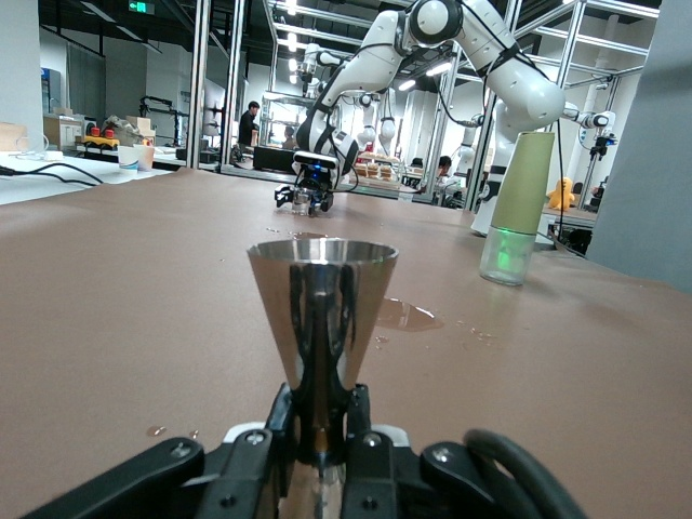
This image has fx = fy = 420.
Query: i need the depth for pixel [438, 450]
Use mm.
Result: approx. 112 mm
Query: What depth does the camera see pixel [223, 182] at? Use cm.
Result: approx. 144.8 cm
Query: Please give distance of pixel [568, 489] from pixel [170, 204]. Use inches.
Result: approx. 33.8 in
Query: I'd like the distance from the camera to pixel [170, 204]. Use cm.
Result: approx. 88.1 cm
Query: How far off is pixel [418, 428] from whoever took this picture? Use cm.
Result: approx. 26.2 cm
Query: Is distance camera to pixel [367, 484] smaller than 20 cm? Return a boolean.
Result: true
